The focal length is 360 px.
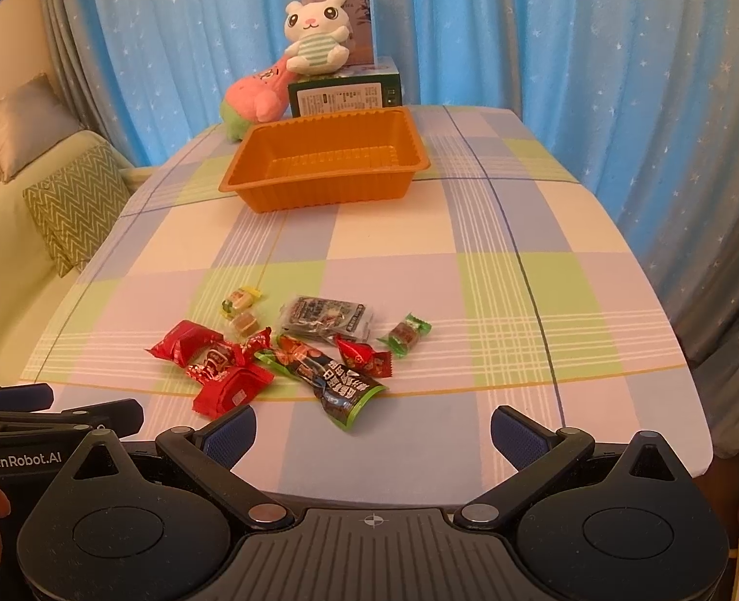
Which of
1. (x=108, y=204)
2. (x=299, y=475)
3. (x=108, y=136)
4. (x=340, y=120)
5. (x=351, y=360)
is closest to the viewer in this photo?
(x=299, y=475)

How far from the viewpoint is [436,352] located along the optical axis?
1.008 feet

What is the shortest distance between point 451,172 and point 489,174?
0.196ft

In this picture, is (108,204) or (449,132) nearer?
(449,132)

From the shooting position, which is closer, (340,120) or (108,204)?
(340,120)

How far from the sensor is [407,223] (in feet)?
1.439

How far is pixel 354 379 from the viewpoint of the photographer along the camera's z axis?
27.6cm

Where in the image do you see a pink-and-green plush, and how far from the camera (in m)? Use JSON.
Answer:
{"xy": [255, 101], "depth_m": 0.622}

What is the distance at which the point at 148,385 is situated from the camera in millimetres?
301

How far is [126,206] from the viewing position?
22.34 inches

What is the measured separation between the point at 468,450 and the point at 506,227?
28.4 cm

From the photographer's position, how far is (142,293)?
0.395 meters

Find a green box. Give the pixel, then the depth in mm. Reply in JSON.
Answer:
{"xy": [345, 95], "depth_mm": 573}

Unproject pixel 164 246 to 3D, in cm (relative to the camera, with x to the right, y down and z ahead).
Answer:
(-29.2, -8.0, 45.7)

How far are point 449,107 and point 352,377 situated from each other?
73.5cm

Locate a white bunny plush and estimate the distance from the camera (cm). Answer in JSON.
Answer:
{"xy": [316, 32], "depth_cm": 51.8}

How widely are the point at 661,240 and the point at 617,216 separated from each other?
0.177 metres

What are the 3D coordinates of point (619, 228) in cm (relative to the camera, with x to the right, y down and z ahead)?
(79.5, -24.1, 94.9)

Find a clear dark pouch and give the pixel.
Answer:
(325, 318)

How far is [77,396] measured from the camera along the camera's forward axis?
0.293 m

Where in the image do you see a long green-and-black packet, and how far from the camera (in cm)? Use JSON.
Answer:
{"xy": [336, 381], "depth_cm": 27.6}

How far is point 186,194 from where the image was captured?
1.830ft

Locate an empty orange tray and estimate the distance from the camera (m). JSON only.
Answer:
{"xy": [325, 160], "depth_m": 0.564}
